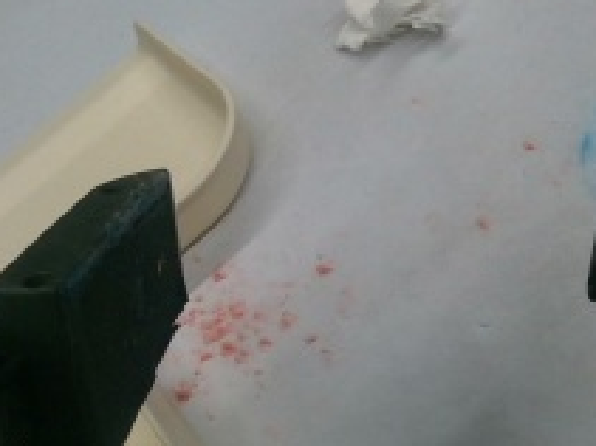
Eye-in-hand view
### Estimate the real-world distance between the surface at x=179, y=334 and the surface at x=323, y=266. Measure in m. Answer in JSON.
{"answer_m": 0.05}

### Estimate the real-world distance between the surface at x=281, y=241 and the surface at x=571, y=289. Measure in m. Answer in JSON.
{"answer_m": 0.08}

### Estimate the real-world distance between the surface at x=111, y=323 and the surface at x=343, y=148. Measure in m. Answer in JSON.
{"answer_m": 0.12}

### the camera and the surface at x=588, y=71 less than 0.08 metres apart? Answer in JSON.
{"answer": false}

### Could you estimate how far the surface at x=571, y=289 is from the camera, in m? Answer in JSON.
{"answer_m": 0.15}

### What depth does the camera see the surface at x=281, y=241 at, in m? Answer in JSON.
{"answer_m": 0.18}

